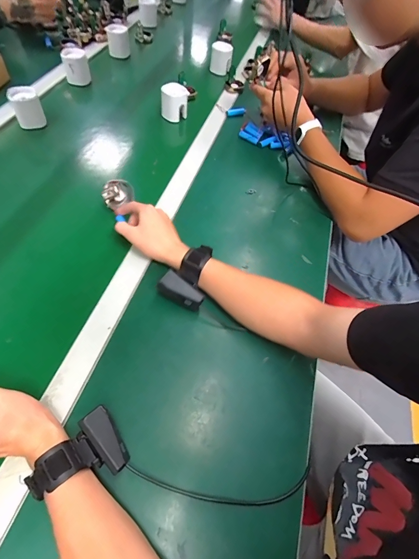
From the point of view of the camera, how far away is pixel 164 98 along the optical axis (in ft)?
2.419

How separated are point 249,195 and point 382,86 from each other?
0.535 meters

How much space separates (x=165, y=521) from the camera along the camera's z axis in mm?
331

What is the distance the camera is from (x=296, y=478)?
36.5 centimetres

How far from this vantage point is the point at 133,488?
341 mm

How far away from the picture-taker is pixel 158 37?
120.3cm

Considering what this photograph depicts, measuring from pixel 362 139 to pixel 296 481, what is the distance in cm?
117.8

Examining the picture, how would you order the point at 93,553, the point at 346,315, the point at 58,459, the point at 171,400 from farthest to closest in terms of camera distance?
the point at 171,400 → the point at 346,315 → the point at 58,459 → the point at 93,553

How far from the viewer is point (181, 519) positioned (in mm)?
334

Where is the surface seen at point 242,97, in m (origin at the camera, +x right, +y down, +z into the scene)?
(0.098, -0.535, 0.899)

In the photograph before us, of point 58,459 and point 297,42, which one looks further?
point 297,42

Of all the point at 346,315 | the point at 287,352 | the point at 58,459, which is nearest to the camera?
the point at 58,459

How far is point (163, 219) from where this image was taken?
1.642 ft

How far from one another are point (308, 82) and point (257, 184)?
13.81 inches

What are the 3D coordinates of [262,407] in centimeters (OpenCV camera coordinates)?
(7.0, 17.1, 40.8)

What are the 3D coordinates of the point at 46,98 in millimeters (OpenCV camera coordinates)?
(-434, -483, 814)

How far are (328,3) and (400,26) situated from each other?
104.8 centimetres

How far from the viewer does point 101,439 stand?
33.3cm

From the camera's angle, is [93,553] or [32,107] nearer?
[93,553]

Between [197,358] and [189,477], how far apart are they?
14.1 centimetres

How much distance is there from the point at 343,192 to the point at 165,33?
1.148 metres

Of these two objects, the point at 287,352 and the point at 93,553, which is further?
the point at 287,352

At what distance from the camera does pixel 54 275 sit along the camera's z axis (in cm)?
62.3
